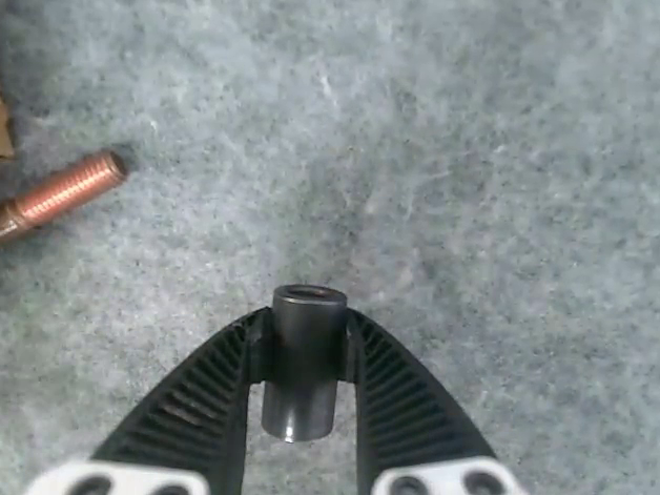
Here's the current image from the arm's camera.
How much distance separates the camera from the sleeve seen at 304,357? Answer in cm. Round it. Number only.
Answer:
12
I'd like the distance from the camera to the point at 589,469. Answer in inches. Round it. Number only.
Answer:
6
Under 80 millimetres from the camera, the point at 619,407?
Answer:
no
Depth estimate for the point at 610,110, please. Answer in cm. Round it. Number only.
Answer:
13
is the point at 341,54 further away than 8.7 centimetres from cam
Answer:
yes
